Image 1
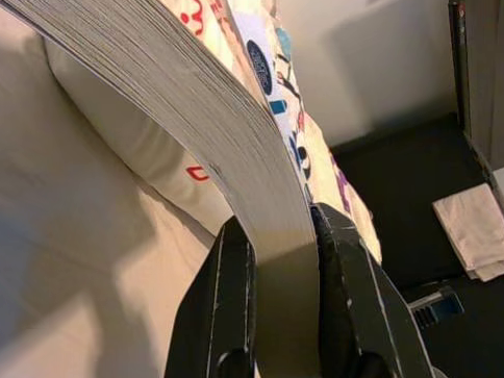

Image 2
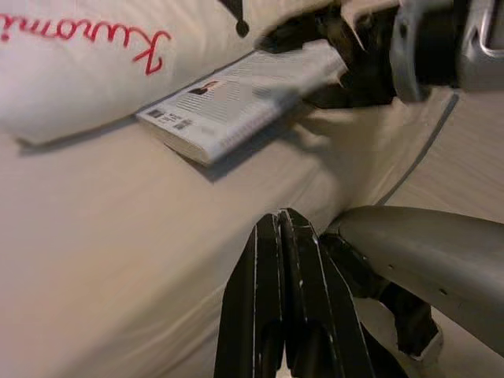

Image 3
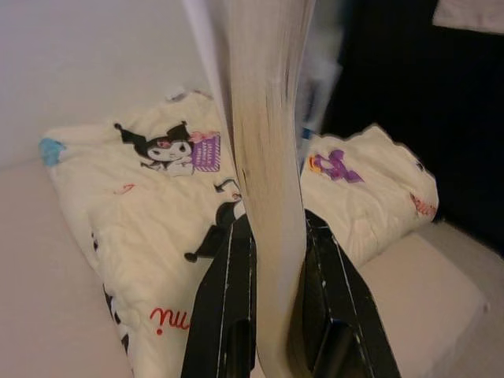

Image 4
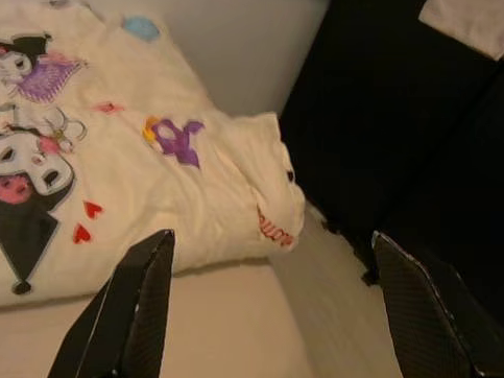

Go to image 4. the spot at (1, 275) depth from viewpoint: 19 inches.
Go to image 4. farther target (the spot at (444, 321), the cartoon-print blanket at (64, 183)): The cartoon-print blanket at (64, 183).
